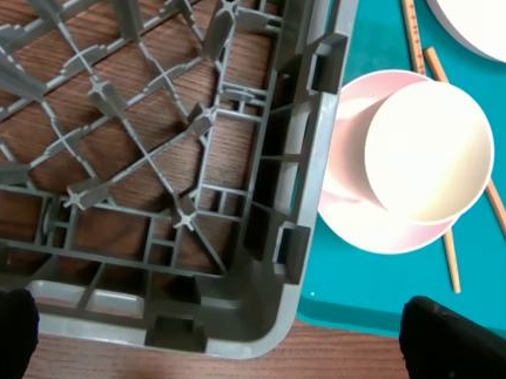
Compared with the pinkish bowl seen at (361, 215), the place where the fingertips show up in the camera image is lower.
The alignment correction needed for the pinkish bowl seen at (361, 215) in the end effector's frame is 9.4 centimeters right and 6.4 centimeters down.
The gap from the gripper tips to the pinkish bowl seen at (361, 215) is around 18.5 centimeters.
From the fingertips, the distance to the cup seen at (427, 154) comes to 16.8 centimeters.
